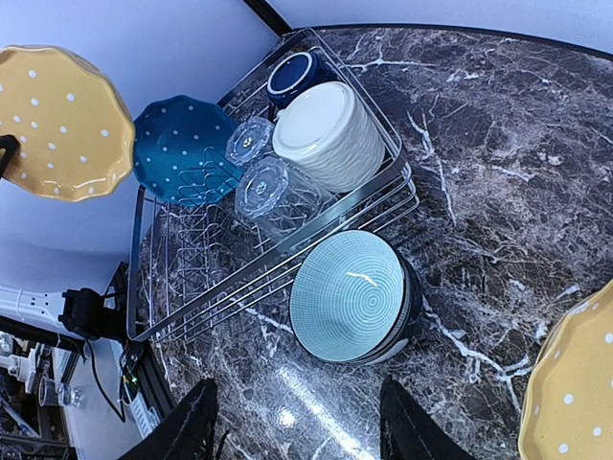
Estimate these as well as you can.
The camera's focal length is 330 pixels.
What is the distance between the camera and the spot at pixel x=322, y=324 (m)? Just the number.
0.280

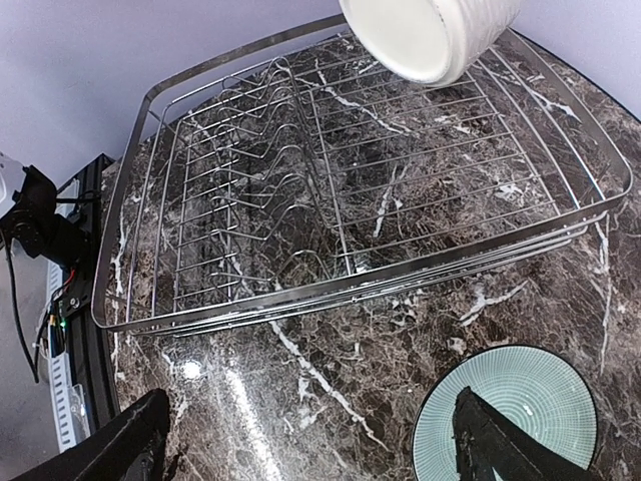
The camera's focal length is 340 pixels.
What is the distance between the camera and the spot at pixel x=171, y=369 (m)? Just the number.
0.307

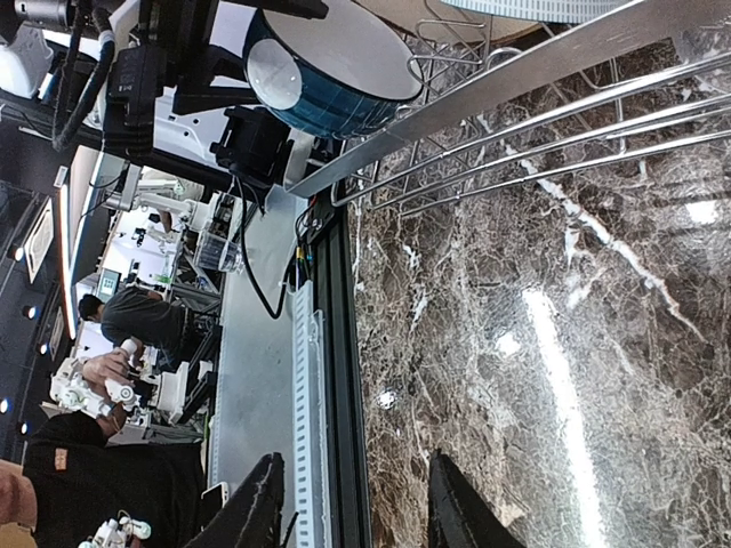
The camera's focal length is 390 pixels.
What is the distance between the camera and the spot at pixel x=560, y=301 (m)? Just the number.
0.182

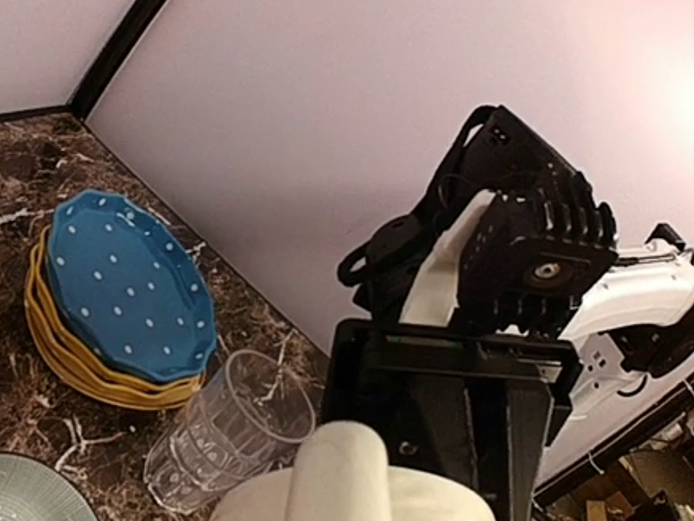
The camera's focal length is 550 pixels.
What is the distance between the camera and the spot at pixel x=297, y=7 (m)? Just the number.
0.708

